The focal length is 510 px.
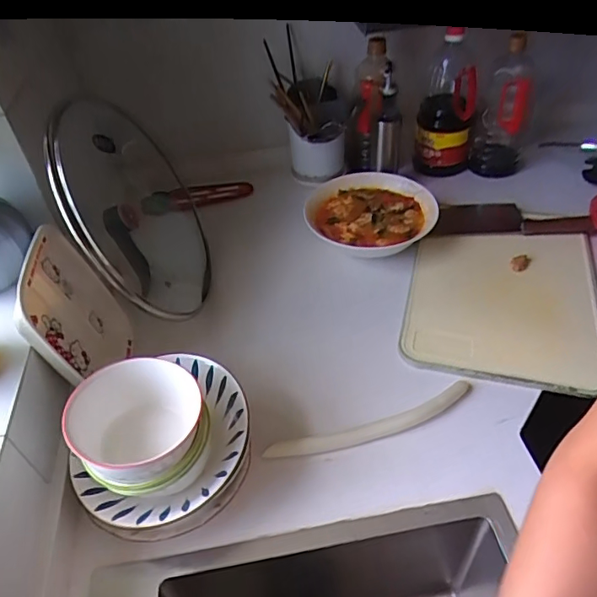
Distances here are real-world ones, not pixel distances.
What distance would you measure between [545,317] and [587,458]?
1.289 feet

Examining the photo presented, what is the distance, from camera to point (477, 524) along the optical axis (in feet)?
1.818

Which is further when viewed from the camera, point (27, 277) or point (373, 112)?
point (373, 112)

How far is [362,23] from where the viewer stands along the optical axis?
884mm

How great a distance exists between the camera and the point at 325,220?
2.855 feet

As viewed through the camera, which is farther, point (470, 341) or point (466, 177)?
point (466, 177)

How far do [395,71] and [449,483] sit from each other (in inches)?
24.72

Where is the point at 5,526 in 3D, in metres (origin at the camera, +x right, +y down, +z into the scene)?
(-0.311, 0.242, 0.542)

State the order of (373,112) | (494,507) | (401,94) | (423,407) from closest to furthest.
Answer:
(494,507)
(423,407)
(401,94)
(373,112)

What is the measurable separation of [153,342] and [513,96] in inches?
29.19

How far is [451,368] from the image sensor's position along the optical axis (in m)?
0.681

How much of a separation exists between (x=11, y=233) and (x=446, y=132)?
2.395ft

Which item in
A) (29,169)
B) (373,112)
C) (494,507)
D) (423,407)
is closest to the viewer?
(494,507)

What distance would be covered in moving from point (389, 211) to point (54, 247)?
0.518 meters

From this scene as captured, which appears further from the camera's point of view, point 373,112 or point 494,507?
point 373,112

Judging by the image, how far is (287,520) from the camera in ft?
1.869

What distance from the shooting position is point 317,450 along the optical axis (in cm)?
62.0

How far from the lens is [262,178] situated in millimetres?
1040

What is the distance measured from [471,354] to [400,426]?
0.158m

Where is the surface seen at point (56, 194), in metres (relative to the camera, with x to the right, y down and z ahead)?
(-0.286, -0.123, 0.602)

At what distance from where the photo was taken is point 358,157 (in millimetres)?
993

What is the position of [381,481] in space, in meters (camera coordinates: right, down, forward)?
(0.096, 0.213, 0.593)

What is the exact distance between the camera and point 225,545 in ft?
1.818
